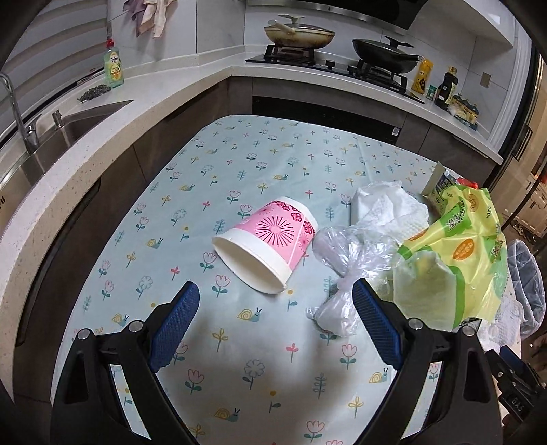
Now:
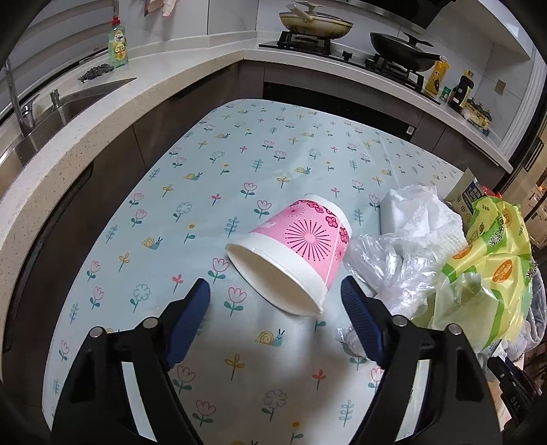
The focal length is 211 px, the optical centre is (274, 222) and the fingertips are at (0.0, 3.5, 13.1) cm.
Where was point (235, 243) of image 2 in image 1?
[218, 236]
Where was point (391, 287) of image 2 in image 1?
[353, 270]
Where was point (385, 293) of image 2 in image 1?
[348, 276]
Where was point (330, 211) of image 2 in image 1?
[295, 208]
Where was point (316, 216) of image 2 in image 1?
[282, 212]
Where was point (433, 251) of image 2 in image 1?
[395, 237]
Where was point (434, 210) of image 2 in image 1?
[398, 201]
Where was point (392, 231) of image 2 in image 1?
[355, 223]
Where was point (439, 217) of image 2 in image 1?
[401, 207]
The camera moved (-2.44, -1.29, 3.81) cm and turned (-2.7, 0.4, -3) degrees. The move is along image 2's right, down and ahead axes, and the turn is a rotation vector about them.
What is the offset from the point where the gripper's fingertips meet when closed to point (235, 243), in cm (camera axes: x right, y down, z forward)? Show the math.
Same point in image 1: (218, 236)
Lens distortion: small
Without the rotation = (218, 236) rotated by (2.7, -0.4, 3) degrees = (216, 223)
Disparity in y = 223 - 243 = -20 px
Pixels from centre = 223 - 222 = 1 px
Depth = (focal length × move down - pixels from centre × move ahead) / disparity = (211 × (-1.29) - 1 × 3.81) / (-20) = (-272.19 - 3.81) / (-20) = -276 / (-20) = 13.8 cm
Right of the camera = (x - centre x) × depth / focal length = (235 - 274) × 13.8 / 211 = -2.6 cm
Down from the camera = (y - centre y) × depth / focal length = (243 - 222) × 13.8 / 211 = 1.4 cm
Offset = (right, down, depth) - fingertips = (-2.6, 1.4, 13.8) - (0.0, 3.5, 13.1) = (-2.6, -2.1, 0.7) cm
If I closed now, would that point be between the fingertips? maybe
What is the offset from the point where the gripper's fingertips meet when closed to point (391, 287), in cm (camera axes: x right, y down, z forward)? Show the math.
Same point in image 1: (353, 270)
Lens distortion: too large to triangulate
Depth ≈ 13.7 cm
Right of the camera ≈ 9.0 cm
Down from the camera ≈ 5.0 cm
Offset = (right, down, depth) - fingertips = (9.0, 5.0, 13.7) - (0.0, 3.5, 13.1) = (9.0, 1.5, 0.6) cm
If I closed now, would that point be between the fingertips? no
